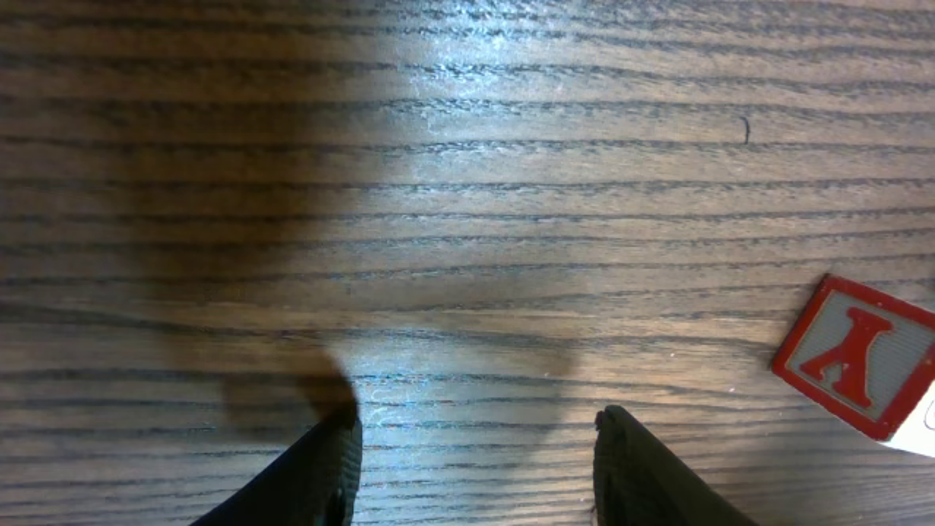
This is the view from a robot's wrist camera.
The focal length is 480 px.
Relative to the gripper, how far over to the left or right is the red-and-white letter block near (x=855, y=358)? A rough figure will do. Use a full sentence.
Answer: Compared with the fingertips, the red-and-white letter block near (x=855, y=358) sits off to the side by 9 cm right.
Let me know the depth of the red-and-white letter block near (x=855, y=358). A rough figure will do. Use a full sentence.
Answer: The camera is separated from the red-and-white letter block near (x=855, y=358) by 11 cm.
